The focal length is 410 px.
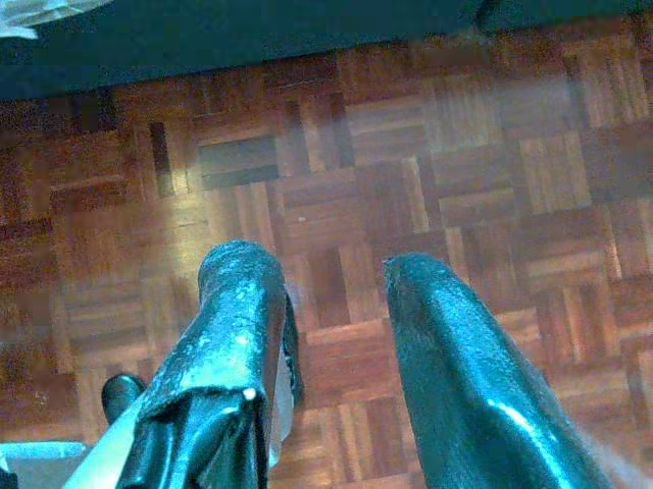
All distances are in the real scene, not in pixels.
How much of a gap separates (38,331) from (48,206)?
8.24 inches

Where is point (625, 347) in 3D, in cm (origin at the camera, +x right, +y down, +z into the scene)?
(51.8, 19.0, 70.1)

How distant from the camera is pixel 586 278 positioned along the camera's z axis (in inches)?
27.61

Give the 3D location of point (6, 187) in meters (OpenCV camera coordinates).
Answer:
(-0.534, -0.083, 0.684)

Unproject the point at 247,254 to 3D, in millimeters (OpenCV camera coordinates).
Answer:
(-17, 4, 90)

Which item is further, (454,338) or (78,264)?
(78,264)

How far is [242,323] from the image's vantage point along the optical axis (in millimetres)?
64

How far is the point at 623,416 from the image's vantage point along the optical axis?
702 millimetres

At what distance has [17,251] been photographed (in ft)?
2.234

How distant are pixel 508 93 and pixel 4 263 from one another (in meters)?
0.900

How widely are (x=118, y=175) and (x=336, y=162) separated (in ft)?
1.197

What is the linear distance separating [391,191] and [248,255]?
62.3 cm

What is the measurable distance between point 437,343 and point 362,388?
2.168ft

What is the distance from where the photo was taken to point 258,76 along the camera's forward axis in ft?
2.271

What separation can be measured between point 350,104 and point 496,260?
36.4cm

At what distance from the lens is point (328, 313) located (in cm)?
68.5

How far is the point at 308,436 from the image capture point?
68.4cm

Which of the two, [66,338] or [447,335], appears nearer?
[447,335]

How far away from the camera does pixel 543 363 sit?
69.9cm

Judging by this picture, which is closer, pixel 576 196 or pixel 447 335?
pixel 447 335

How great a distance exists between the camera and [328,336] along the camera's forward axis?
684mm
